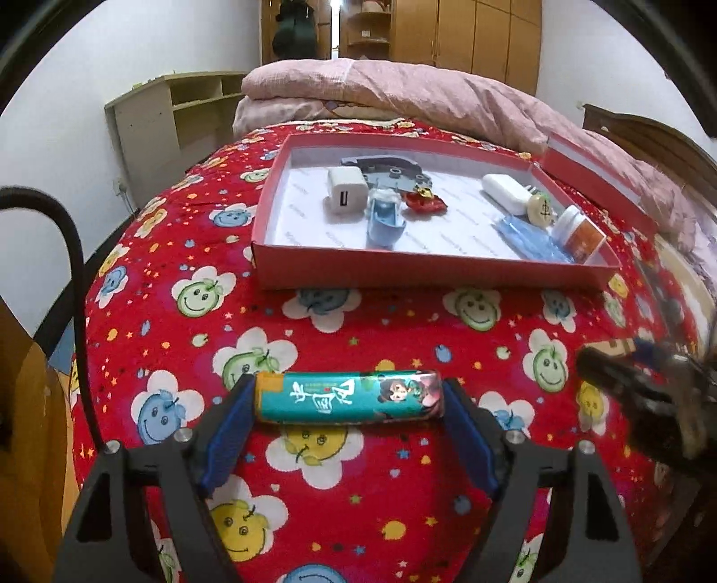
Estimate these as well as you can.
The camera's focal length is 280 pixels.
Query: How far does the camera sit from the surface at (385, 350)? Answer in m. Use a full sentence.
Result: In camera coordinates, the surface at (385, 350) has a depth of 0.129 metres.
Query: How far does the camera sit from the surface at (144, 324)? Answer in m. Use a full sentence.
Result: In camera coordinates, the surface at (144, 324) has a depth of 0.125 metres.
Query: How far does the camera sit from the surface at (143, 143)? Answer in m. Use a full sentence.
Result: In camera coordinates, the surface at (143, 143) has a depth of 0.835 metres.
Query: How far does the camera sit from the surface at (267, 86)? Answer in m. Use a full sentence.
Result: In camera coordinates, the surface at (267, 86) has a depth of 0.559 metres.
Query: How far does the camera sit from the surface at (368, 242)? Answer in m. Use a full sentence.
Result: In camera coordinates, the surface at (368, 242) has a depth of 0.171 metres.
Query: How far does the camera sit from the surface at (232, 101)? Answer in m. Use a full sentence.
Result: In camera coordinates, the surface at (232, 101) has a depth of 1.470 metres.
